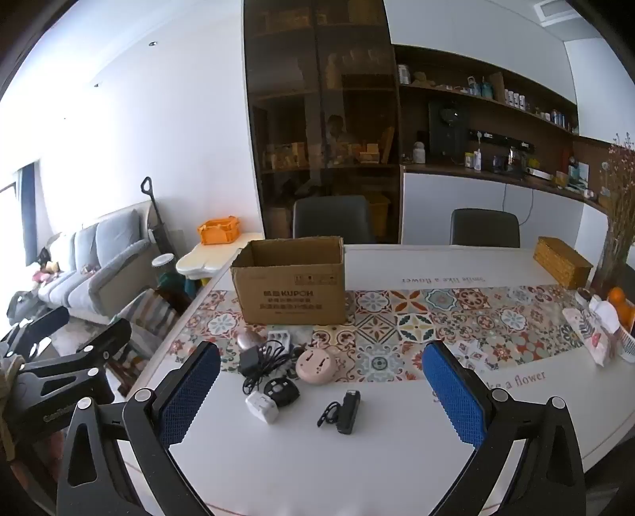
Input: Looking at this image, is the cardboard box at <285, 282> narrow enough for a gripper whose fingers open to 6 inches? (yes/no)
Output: no
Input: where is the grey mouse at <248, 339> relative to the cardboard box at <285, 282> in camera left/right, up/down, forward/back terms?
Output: left: 3.0 inches, down: 4.6 inches, back: 0.5 inches
